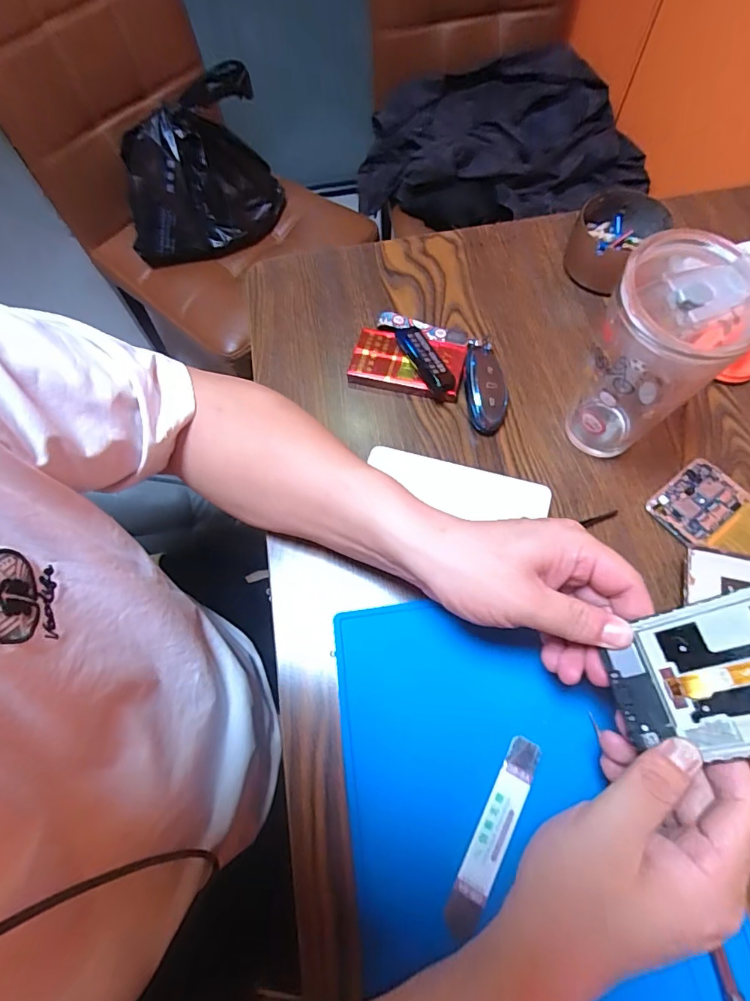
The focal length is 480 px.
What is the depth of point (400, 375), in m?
0.434
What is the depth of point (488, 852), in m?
0.299
